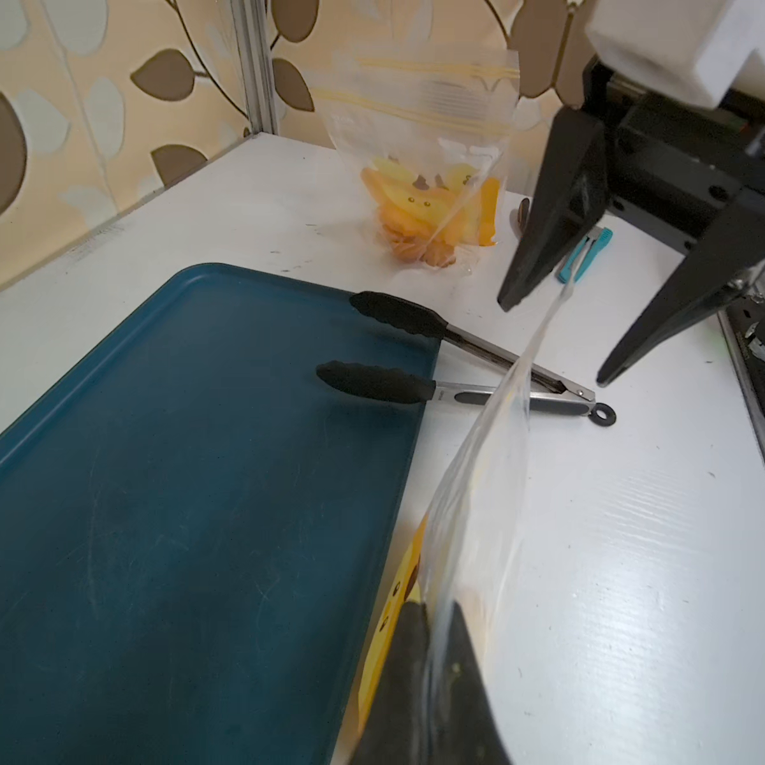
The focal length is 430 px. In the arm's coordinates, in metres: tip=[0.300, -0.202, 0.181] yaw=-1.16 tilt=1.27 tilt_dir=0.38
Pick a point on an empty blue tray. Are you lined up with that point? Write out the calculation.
Empty blue tray: pixel (120, 496)
Spot straight below the gripper: (431, 621)
Offset right in the image: about -0.187 m
Offset up in the image: about 0.114 m
Image right, in the arm's axes = (cos(yaw), sin(yaw)) = (cos(-1.16), sin(-1.16)) = (0.399, -0.917)
Image up, in the arm's axes = (-sin(yaw), cos(yaw)) = (0.917, 0.399)
Move = offset right * image right + offset up * image up = -0.187 * (0.399, -0.917) + 0.114 * (0.917, 0.399) = (0.030, 0.217) m
Goal = tip + move = (0.300, -0.202) + (0.030, 0.217) = (0.330, 0.015) m
Distance to move = sqrt(0.030^2 + 0.217^2) = 0.219 m
Lined up (within 0.02 m)? 0.219 >= 0.02, so no
